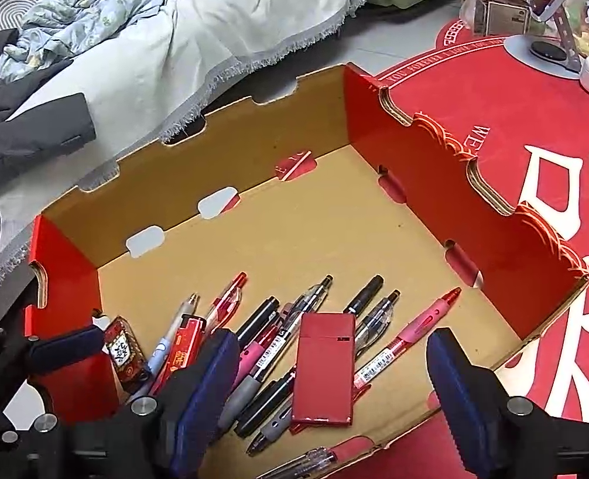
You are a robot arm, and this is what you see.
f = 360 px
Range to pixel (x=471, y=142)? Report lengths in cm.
I'd say 31.5 cm.
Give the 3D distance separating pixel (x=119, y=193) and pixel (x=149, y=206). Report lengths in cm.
I'd say 3.1 cm.
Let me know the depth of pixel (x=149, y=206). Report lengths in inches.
It's 11.5 in away.
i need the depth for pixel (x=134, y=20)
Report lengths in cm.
Close to 79.3 cm.
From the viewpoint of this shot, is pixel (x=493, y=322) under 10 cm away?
no
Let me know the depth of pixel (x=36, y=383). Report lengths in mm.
Depth: 156 mm.
